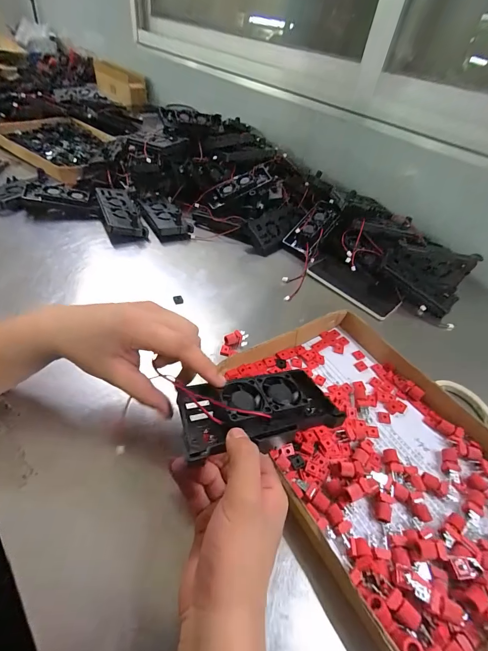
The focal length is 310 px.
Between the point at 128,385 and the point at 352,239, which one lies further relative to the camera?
the point at 352,239

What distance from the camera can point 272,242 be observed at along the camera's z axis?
0.612m

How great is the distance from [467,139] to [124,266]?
68.0 cm

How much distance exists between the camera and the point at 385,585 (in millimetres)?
243

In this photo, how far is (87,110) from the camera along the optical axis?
90.0 centimetres

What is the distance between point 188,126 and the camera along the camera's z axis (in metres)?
0.694

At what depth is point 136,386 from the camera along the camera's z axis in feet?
0.896

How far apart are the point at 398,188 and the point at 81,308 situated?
0.745 meters

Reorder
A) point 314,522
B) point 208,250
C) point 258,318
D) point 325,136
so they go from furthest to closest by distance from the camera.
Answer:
1. point 325,136
2. point 208,250
3. point 258,318
4. point 314,522

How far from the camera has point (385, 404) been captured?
379 millimetres

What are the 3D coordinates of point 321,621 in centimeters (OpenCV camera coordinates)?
(6.2, 23.4, 24.5)

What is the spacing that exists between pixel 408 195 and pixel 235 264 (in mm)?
480

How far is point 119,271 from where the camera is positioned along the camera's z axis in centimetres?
51.2

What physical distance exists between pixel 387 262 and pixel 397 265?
0.057 feet

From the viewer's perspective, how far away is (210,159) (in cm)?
68.6

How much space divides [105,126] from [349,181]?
0.703 metres

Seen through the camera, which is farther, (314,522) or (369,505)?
(369,505)

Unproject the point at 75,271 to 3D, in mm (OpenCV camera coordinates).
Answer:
(-271, -86, 497)

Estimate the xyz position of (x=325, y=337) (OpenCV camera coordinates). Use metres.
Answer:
(0.120, 0.017, 0.450)

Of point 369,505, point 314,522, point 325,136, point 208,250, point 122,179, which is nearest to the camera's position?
point 314,522

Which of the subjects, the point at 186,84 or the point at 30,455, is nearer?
the point at 30,455

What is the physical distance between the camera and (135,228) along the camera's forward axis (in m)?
0.579

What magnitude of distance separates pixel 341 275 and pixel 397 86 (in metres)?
0.398
